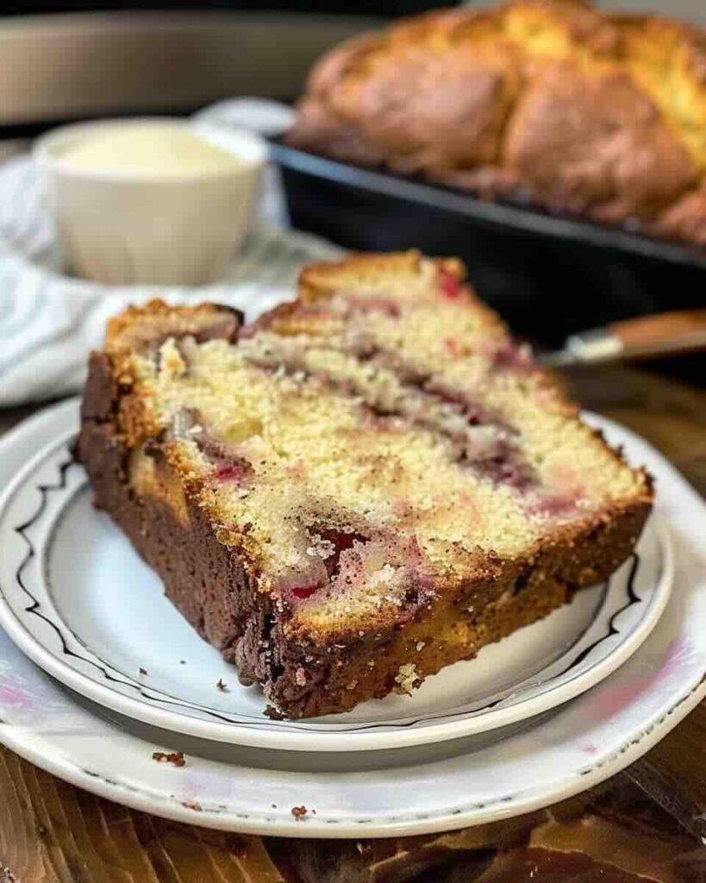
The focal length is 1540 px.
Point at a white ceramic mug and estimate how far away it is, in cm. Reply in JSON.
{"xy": [151, 209], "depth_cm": 56.8}
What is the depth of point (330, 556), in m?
0.343
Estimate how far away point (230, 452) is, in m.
0.372
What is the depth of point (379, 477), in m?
0.372
